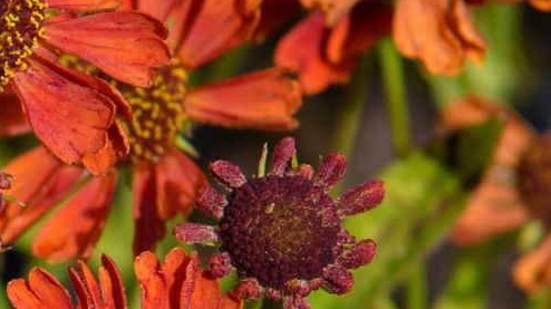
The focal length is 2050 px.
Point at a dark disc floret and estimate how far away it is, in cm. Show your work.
Location: (283, 229)
Edge pixels: (179, 224), (373, 242)
Span in the image = sqrt((373 - 179)^2 + (242 - 224)^2) = 195 px
Real span: about 2.2 cm
Distance = focal length * real span / span in the image = 2050 * 2.2 / 195 = 23.1 cm
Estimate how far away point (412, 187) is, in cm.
27.7
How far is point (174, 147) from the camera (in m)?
0.26
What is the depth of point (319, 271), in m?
0.23
